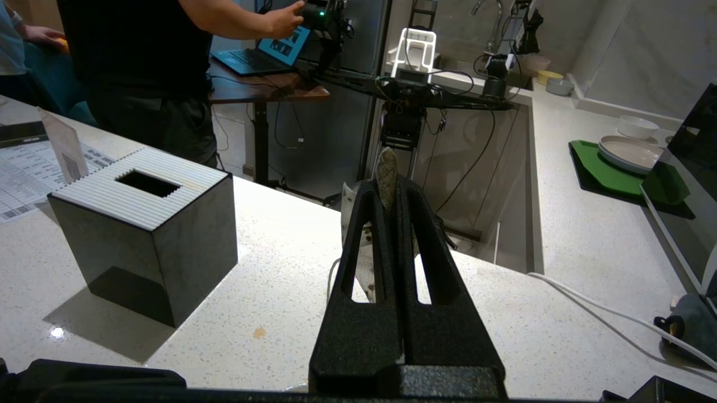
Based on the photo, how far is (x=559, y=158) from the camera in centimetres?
97.2

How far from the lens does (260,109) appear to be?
1.503 m

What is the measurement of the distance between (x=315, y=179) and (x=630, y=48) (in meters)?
1.425

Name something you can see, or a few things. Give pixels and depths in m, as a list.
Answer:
- black tissue box [146, 223]: 0.361 m
- tea bag [385, 171]: 0.117 m

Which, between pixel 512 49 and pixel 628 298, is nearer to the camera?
pixel 628 298

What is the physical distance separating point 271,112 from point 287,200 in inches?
47.70

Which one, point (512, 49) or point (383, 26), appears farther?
point (383, 26)

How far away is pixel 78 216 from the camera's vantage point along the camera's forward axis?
37.9 cm

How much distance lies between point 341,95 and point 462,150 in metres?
0.588

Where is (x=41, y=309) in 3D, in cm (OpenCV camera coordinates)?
(-38.2, 12.3, 43.3)

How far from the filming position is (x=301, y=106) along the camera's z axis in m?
1.695

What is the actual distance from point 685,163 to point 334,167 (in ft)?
4.483

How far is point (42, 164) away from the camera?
26.02 inches

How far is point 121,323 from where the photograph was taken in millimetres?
432

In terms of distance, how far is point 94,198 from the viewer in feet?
1.246

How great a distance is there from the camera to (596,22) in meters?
1.542

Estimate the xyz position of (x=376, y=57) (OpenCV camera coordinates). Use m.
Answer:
(0.077, -0.642, 1.545)

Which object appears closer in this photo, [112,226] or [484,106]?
[112,226]
